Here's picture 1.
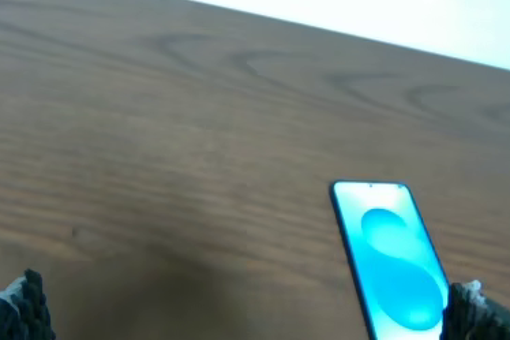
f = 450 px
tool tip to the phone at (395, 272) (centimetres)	27
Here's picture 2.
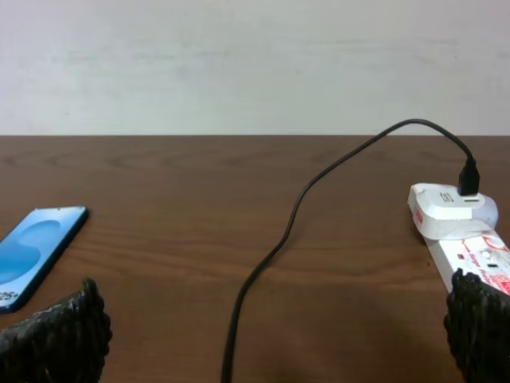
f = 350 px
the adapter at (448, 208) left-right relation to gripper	right
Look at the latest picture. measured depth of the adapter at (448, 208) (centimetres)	31
